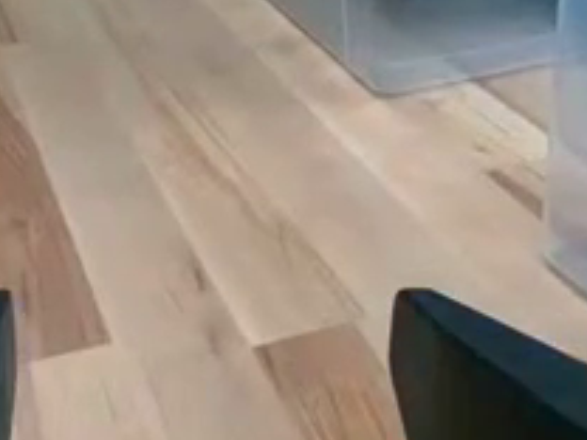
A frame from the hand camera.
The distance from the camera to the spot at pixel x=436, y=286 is 34.7 cm.
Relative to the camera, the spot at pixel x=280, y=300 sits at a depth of 33.8 cm.
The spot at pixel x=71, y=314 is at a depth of 32.7 cm.
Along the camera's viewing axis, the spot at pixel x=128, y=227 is 37.1 cm out.
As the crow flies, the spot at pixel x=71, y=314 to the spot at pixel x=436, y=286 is 13.3 cm.
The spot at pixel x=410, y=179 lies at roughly 40.7 cm from the camera.
